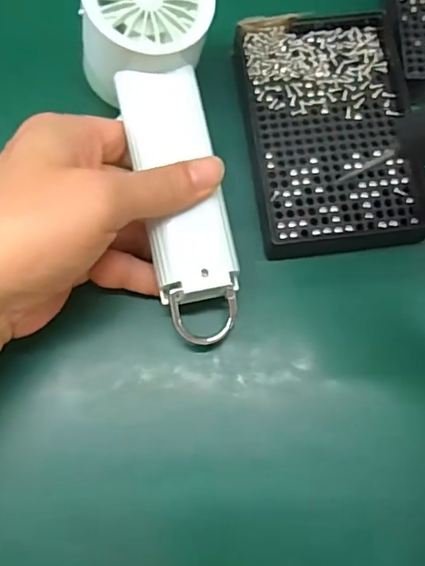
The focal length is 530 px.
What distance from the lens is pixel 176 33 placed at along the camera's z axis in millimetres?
254

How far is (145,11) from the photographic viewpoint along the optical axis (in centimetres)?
25.2

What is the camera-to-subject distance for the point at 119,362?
276mm

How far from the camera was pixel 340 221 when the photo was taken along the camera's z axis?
0.285 meters

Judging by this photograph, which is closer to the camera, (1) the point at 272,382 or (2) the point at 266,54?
(1) the point at 272,382

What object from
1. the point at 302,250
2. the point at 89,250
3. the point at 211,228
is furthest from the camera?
the point at 302,250

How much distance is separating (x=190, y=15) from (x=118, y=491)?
23.4cm

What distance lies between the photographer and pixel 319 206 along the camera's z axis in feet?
0.942

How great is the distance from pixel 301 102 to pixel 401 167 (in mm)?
67

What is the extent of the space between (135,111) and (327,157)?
0.109 metres

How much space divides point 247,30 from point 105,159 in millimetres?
123

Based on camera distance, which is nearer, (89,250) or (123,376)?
(89,250)

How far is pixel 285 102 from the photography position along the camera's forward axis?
0.996 feet

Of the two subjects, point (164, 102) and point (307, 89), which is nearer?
point (164, 102)

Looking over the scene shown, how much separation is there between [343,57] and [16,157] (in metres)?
0.199

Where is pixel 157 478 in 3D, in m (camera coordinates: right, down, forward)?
(-0.027, 0.096, 0.257)

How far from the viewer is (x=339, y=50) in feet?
1.027

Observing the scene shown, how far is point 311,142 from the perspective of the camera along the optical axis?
29.8cm

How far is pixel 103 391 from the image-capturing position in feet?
0.888

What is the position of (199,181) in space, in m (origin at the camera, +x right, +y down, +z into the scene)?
(-0.006, -0.047, 0.244)

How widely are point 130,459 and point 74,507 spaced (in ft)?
0.112

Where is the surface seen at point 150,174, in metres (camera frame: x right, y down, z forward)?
(-0.027, -0.047, 0.227)

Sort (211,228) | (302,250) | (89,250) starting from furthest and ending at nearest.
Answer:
(302,250)
(211,228)
(89,250)
